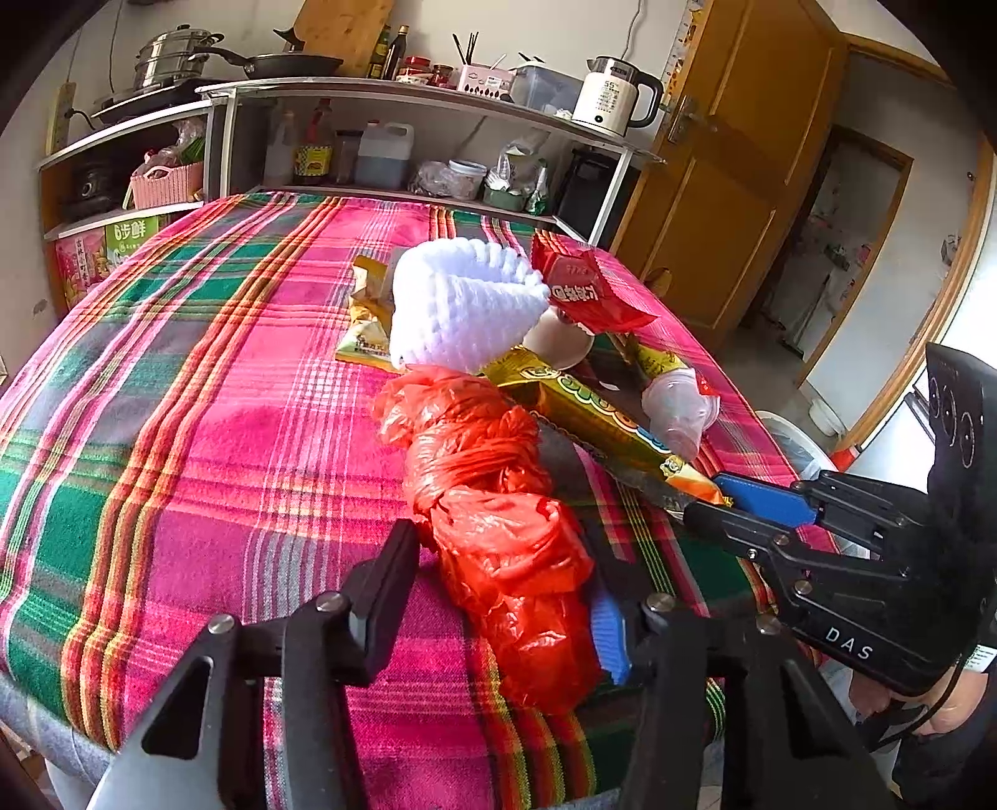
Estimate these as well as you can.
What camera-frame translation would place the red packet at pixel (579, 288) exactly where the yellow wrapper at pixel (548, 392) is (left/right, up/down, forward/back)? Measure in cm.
Left by 3.2 cm, down by 7.3 cm and back by 7.1 cm.
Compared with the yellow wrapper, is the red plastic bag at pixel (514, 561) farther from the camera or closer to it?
Closer.
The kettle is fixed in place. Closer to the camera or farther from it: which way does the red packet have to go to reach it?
Farther.
